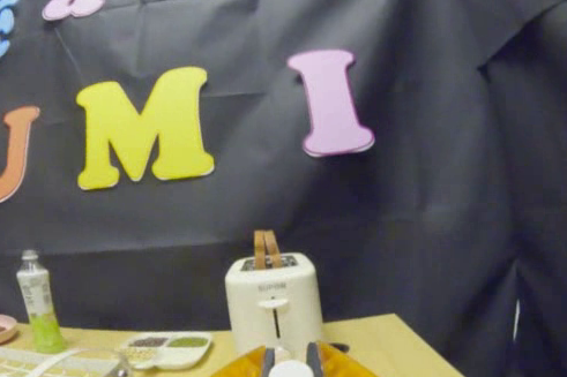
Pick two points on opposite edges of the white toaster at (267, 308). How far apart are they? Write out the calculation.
Actual span ≈ 11.3 cm
Opposite edges: (229, 313), (319, 303)
Span in the image = √((319 − 229)² + (313 − 303)²) = 91 px
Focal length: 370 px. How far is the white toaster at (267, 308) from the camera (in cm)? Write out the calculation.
Depth = focal length × actual span ÷ span in the image = 370 × 11.3 ÷ 91 = 45.9 cm
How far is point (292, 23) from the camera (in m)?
0.850
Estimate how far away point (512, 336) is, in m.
0.785
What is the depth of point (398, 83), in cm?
85.2
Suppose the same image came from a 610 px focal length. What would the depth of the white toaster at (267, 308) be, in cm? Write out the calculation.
Depth = focal length × actual span ÷ span in the image = 610 × 11.3 ÷ 91 = 75.7 cm
